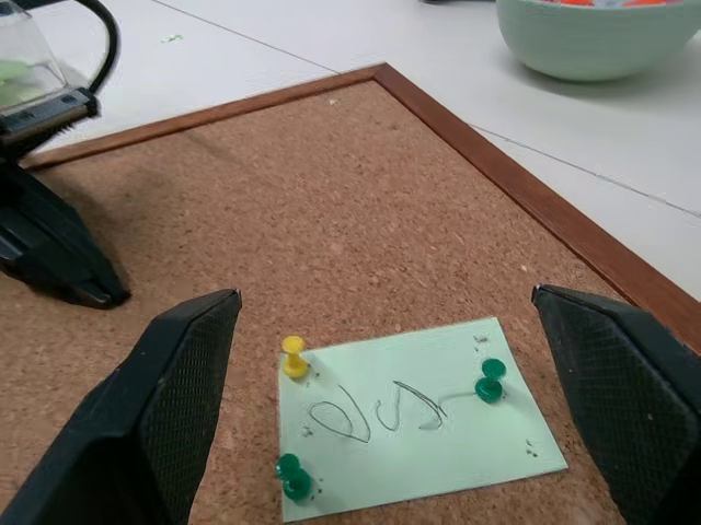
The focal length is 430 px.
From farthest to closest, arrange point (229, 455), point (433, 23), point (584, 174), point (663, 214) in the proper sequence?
point (433, 23) → point (584, 174) → point (663, 214) → point (229, 455)

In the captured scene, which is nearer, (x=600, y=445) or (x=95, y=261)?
(x=600, y=445)

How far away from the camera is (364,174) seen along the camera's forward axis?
0.221 metres

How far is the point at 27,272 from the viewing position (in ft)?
0.523

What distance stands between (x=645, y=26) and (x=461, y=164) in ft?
0.459

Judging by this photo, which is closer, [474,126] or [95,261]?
[95,261]

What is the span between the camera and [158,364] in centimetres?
6.7

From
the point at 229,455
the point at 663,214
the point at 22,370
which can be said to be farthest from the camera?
the point at 663,214

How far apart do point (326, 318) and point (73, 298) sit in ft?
0.346

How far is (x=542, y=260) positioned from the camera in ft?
0.559

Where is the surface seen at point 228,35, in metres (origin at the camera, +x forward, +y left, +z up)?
(0.432, 0.118, 0.230)

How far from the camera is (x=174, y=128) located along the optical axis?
0.891 feet

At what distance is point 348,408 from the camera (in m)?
0.135

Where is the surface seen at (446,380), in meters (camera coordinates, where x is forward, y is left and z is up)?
(0.139, -0.032, -0.038)

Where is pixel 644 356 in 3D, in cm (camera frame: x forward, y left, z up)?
(6.7, -4.7, -1.5)

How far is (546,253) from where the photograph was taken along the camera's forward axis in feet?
0.567

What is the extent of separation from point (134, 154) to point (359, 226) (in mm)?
156

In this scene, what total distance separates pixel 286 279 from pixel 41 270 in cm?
9.1

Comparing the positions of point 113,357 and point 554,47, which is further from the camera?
point 554,47

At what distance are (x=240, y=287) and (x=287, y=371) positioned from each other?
0.048m

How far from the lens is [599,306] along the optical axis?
0.263 ft

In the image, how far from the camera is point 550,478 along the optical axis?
11.7cm

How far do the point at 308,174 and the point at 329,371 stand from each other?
11.7 centimetres
